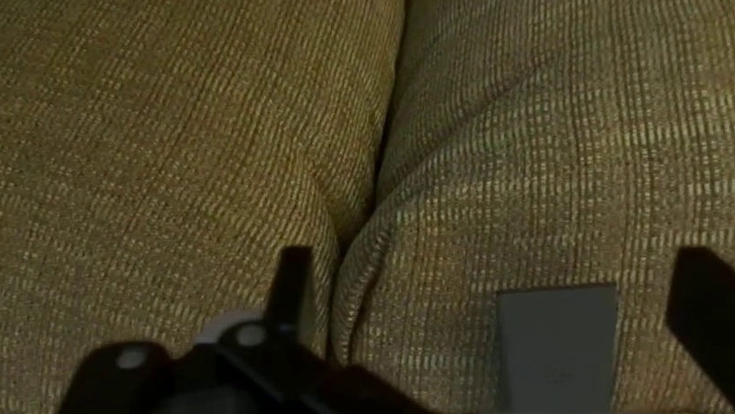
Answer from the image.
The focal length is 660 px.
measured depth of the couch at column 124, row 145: 12.4 in
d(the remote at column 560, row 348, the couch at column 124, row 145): 8.6 in
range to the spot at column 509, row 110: 13.1 in
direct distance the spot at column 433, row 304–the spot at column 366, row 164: 4.0 in
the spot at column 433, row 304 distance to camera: 11.9 in
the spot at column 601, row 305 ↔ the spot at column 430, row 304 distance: 2.9 in
